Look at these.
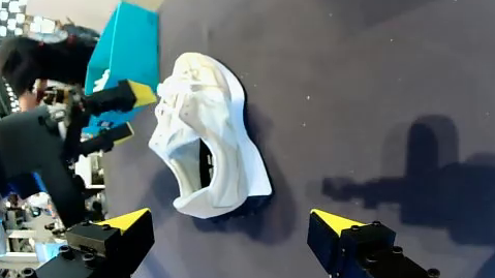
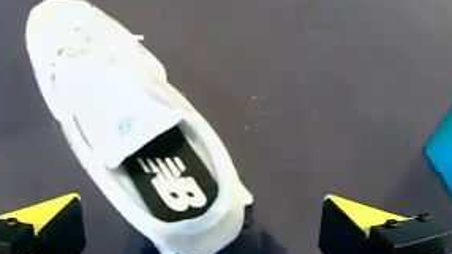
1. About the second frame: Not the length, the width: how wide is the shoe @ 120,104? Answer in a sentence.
The breadth of the shoe @ 120,104 is about 8.7 centimeters.
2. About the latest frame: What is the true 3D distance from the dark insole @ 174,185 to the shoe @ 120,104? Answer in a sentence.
The dark insole @ 174,185 and the shoe @ 120,104 are 7.9 centimeters apart.
